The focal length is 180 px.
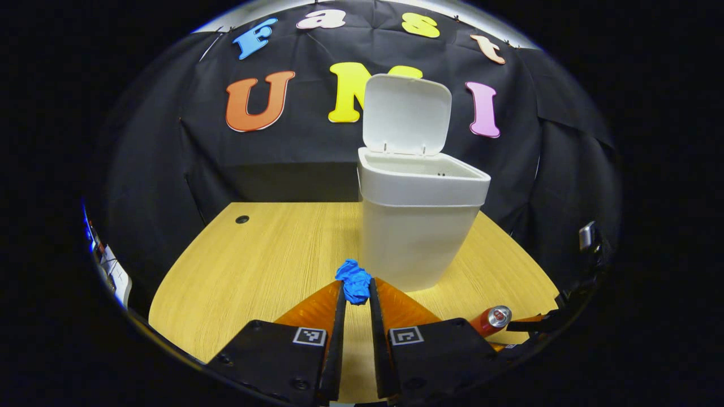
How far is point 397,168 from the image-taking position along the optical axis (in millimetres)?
357

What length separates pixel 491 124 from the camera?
51.4 cm

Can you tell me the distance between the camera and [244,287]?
0.31 metres

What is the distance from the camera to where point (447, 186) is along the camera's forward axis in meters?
0.20

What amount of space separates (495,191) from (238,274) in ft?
3.28

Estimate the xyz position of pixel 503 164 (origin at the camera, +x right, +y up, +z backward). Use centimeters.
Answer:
(62.3, 21.1, -58.8)

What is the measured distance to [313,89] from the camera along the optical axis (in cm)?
42.0

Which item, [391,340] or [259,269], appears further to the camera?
[259,269]

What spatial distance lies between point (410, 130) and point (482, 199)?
0.678ft

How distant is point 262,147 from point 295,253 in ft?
1.30

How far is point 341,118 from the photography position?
0.49 meters

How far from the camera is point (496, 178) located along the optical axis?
2.054 feet

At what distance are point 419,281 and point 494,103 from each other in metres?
0.78

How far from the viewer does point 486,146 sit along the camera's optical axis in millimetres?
560

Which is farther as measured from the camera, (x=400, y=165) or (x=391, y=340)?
(x=400, y=165)

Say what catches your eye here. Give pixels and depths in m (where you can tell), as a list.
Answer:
- white garbage bin [419, 225]: 0.232 m
- blue crumpled paper [354, 281]: 0.131 m
- pop can [491, 319]

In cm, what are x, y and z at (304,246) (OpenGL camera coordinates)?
(-15.5, -12.3, -47.0)

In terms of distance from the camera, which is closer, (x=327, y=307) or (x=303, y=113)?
(x=327, y=307)
